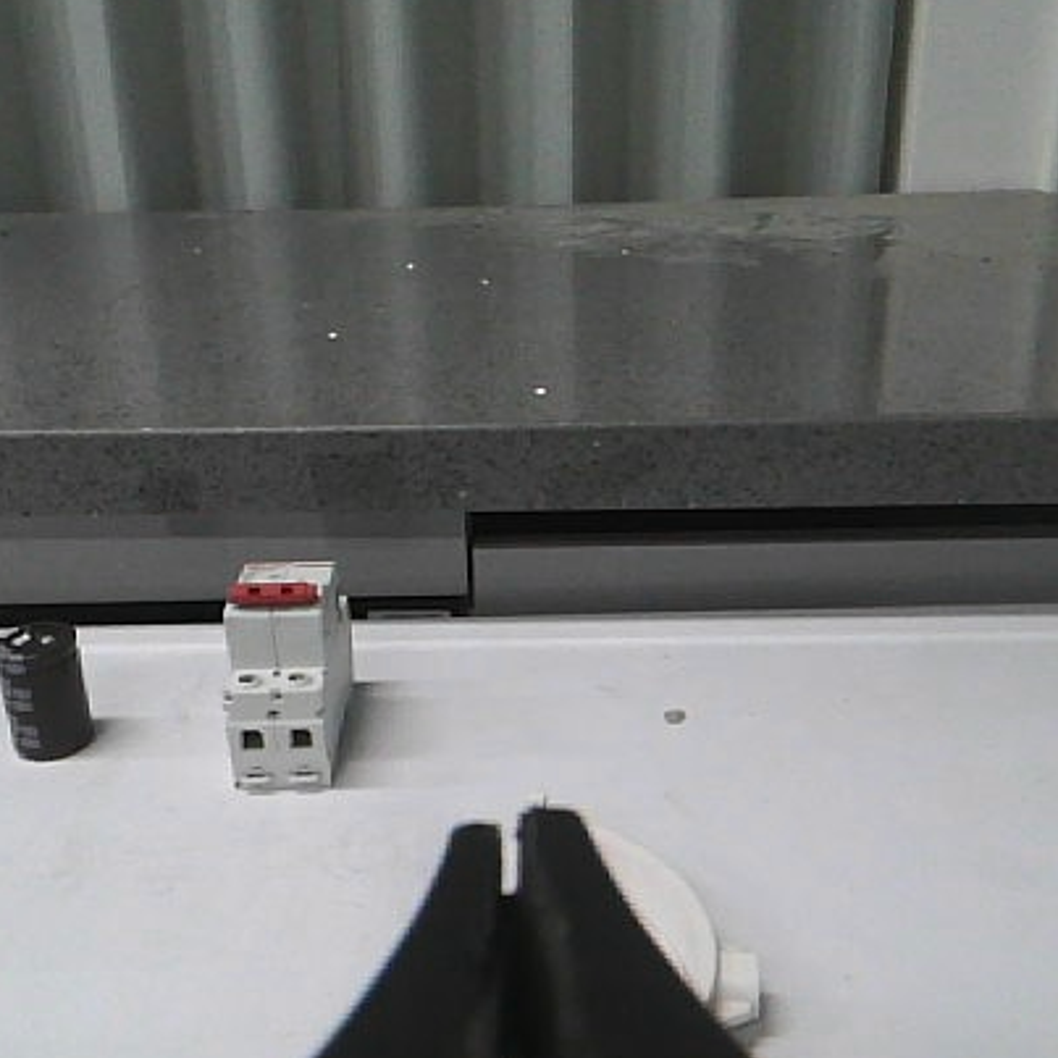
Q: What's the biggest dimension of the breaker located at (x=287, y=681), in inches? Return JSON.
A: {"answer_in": 3.3}
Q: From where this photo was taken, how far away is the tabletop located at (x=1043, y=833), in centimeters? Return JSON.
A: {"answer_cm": 44.0}
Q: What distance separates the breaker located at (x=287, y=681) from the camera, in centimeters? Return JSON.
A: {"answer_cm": 45.9}
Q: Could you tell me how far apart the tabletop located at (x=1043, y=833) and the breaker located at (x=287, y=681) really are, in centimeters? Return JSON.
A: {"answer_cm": 26.5}
